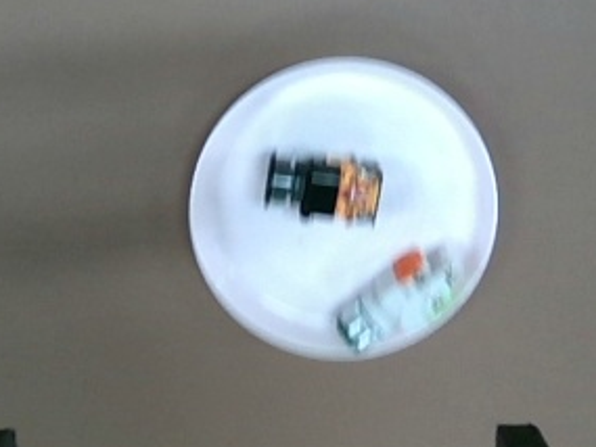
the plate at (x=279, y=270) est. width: 19 centimeters
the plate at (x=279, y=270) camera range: 51 centimeters
